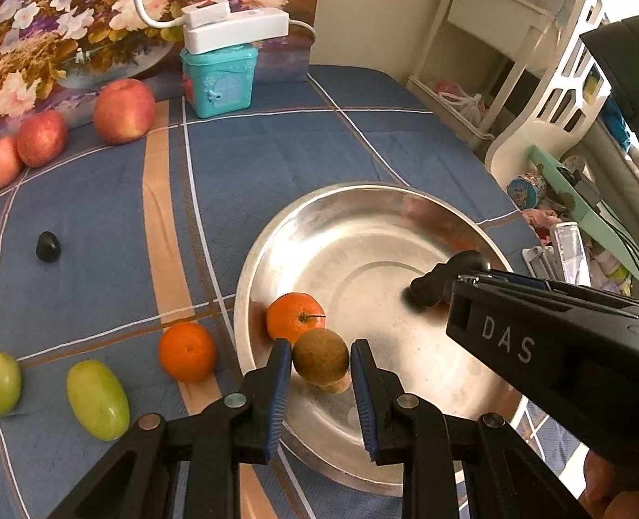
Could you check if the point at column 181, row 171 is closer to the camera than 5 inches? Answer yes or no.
No.
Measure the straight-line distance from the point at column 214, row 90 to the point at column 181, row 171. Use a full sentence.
As the crow flies, the point at column 214, row 90 to the point at column 181, row 171 is 4.5 inches.
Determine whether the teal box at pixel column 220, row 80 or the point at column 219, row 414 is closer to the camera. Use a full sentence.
Of the teal box at pixel column 220, row 80 and the point at column 219, row 414, the camera is closer to the point at column 219, row 414.
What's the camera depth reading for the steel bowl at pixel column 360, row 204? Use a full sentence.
In this image, the depth of the steel bowl at pixel column 360, row 204 is roughly 9.2 inches.
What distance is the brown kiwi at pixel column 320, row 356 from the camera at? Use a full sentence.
The picture puts the brown kiwi at pixel column 320, row 356 at a depth of 4.4 inches.
